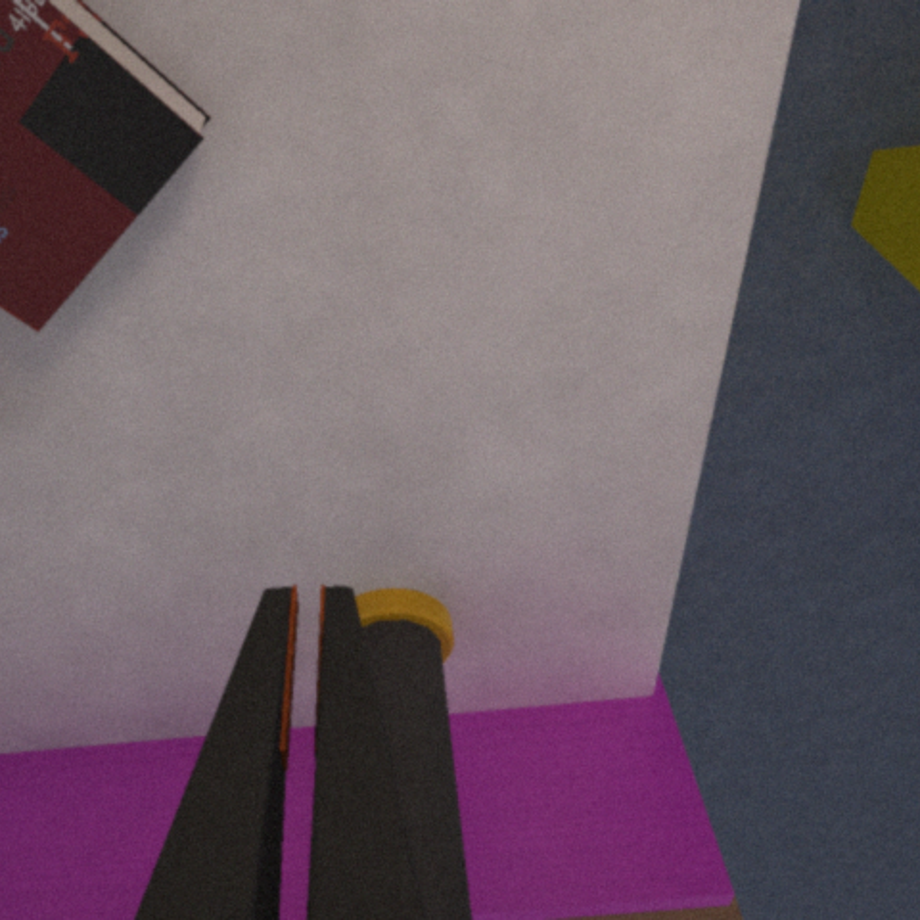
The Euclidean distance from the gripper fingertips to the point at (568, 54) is 29.7cm.
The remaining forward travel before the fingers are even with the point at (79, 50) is 25.2cm.
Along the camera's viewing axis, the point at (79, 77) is 31.9cm out.
